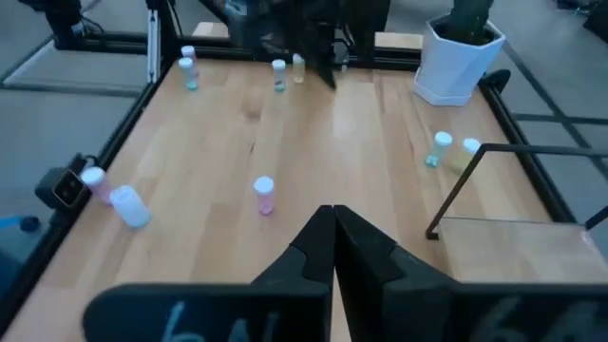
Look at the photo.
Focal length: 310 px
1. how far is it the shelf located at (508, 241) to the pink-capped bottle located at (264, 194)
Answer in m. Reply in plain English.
Taking depth into account, the shelf located at (508, 241) and the pink-capped bottle located at (264, 194) are 0.324 m apart.
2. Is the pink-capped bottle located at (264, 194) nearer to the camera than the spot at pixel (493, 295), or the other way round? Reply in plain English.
The nearer to the camera, of the spot at pixel (493, 295) and the pink-capped bottle located at (264, 194), is the spot at pixel (493, 295).
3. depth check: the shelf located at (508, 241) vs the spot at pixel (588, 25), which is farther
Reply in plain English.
Between the shelf located at (508, 241) and the spot at pixel (588, 25), the one lying at greater depth is the spot at pixel (588, 25).
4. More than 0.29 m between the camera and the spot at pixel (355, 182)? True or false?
true
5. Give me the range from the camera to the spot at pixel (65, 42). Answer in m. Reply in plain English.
The distance between the lens and the spot at pixel (65, 42) is 0.736 m.
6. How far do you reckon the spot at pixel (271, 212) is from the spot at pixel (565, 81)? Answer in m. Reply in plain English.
Measured point to point, the spot at pixel (271, 212) and the spot at pixel (565, 81) are 2.815 m apart.
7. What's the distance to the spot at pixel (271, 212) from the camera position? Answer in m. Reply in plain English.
From where the picture was taken, the spot at pixel (271, 212) is about 0.468 m away.
